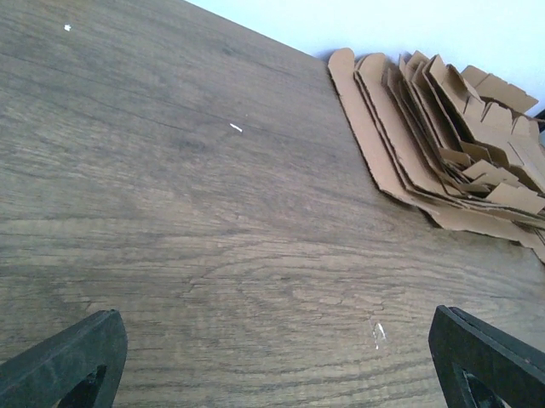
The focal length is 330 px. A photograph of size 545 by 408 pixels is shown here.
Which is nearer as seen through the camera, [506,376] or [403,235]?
[506,376]

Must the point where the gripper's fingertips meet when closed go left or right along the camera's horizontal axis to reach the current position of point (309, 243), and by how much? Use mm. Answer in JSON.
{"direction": "right", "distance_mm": 29}

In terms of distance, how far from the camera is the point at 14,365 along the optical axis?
63 mm

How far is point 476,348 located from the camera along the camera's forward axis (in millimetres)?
74

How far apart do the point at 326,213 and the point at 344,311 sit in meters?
0.10

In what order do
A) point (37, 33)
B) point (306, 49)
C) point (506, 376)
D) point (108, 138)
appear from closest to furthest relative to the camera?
point (506, 376) → point (108, 138) → point (37, 33) → point (306, 49)

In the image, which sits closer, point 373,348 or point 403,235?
point 373,348

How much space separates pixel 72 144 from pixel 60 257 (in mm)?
92

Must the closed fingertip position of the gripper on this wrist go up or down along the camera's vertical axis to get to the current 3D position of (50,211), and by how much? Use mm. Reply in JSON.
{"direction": "up", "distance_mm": 32}

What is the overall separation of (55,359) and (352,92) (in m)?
0.53

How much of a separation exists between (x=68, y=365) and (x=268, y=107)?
35.8 cm

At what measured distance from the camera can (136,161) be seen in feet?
0.86

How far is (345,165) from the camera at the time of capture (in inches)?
15.69

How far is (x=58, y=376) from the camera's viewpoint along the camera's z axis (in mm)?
68

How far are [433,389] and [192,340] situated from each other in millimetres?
200

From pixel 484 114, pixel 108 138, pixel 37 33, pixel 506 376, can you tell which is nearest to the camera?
pixel 506 376

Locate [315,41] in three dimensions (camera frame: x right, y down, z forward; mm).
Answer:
(67, -280, 560)

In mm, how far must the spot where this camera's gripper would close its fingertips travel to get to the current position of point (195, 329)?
131

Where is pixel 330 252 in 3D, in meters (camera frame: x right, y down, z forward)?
(0.050, 0.041, 0.303)

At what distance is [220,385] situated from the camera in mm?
196

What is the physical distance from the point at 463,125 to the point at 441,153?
0.232 ft

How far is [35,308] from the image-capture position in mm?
176

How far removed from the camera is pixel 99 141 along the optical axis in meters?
0.26

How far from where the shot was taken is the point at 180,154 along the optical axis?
288 millimetres

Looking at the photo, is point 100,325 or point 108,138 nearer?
point 100,325

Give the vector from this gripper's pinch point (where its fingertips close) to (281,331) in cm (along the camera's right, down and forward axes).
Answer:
(0.3, 5.4, 14.0)

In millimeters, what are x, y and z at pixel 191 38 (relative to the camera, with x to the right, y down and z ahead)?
(-104, -206, 405)
